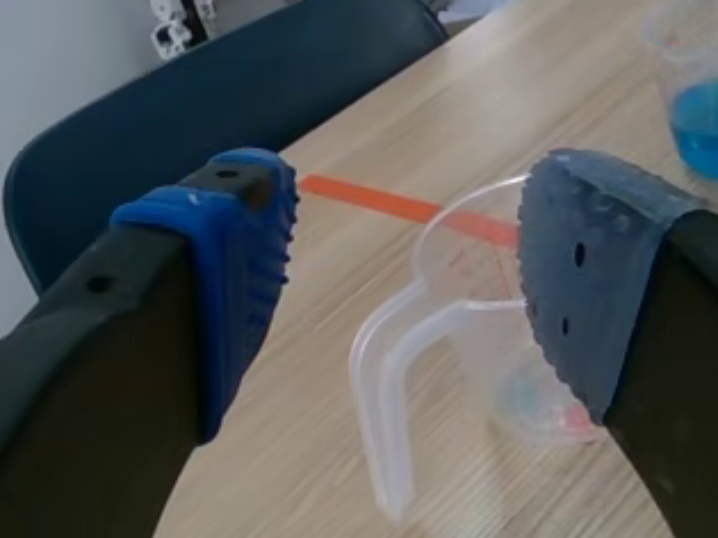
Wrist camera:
From where this photo was taken, how far away is the point at (671, 49), in millimeters? Return JSON.
Answer: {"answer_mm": 505}
Which of the two, the point at (377, 495) or the point at (224, 286), is further from the camera? Return JSON.
Answer: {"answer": "point at (377, 495)"}
As seen in the photo, which lies farther from the camera: the point at (666, 411) or the point at (53, 165)? Return JSON.
Answer: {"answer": "point at (53, 165)"}
Compute the depth of the point at (327, 119) in camera coordinates. Report lengths in millimeters. Return JSON.
Answer: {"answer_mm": 809}
Distance from the point at (224, 286) to the point at (210, 475), in millimeters? Return JSON.
Answer: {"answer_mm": 333}
Determine the distance from the point at (327, 119) to the point at (666, 411). Report lengths in millimeters. Return JSON.
Answer: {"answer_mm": 714}
Tell me how far it is between the point at (671, 49) and the point at (53, 165). Report lengths in millimeters. Return JSON.
Answer: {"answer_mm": 471}
